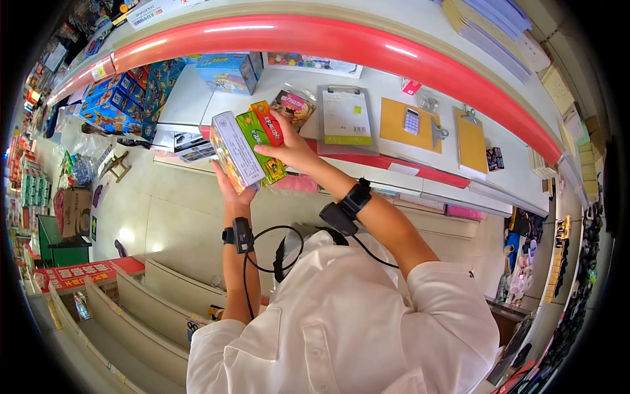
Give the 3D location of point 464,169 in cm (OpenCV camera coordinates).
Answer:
(50.5, -5.7, 53.2)

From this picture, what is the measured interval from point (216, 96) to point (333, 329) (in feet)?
2.108

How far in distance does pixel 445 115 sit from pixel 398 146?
9.93 inches

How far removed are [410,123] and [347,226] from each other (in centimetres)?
39.5

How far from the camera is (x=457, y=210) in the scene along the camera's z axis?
1.241m

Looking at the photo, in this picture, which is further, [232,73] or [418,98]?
[418,98]

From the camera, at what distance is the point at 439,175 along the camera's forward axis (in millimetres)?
544

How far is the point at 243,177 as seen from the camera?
0.330 metres

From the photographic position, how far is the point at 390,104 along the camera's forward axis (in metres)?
0.551

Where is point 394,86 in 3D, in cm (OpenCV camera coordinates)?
(26.8, -33.0, 56.1)

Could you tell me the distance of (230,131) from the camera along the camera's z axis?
0.328 meters

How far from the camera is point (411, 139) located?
0.534m

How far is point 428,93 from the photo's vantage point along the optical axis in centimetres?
52.8

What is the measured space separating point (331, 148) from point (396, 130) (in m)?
0.210

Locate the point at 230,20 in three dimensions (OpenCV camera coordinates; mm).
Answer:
(-83, -167, 138)

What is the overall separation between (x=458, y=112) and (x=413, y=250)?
0.584 m

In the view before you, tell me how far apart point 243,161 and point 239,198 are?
11.9cm

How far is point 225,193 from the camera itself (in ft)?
1.344

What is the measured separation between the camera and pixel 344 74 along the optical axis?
0.544 meters
